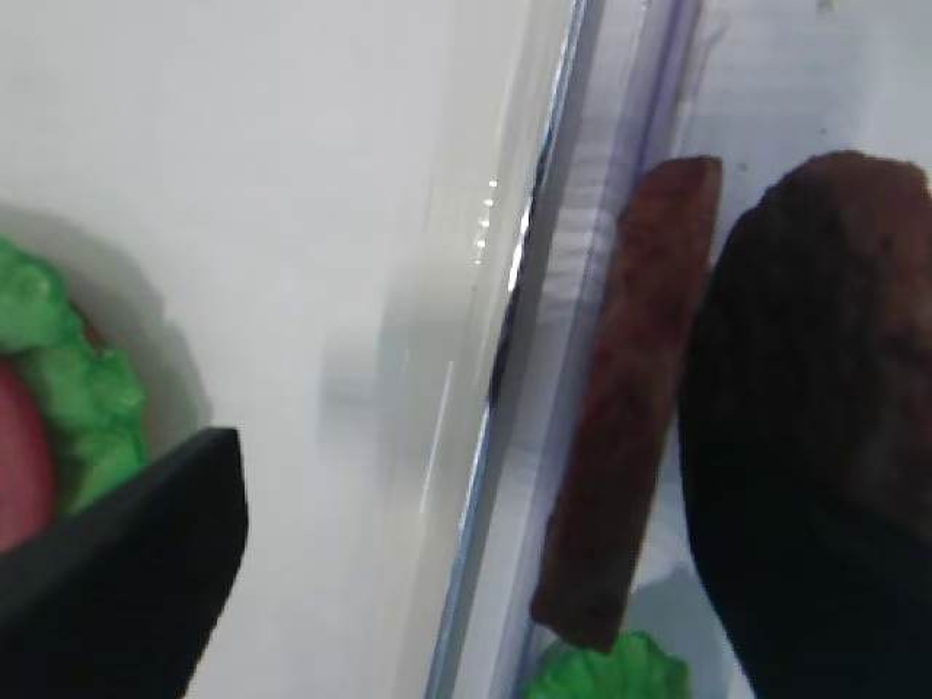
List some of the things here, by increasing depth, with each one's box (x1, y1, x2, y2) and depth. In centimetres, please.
- brown sausage: [532, 157, 722, 652]; 10.2 cm
- red tomato slice: [0, 361, 55, 553]; 16.4 cm
- green lettuce: [0, 237, 147, 516]; 16.8 cm
- clear plastic container: [454, 0, 932, 699]; 17.3 cm

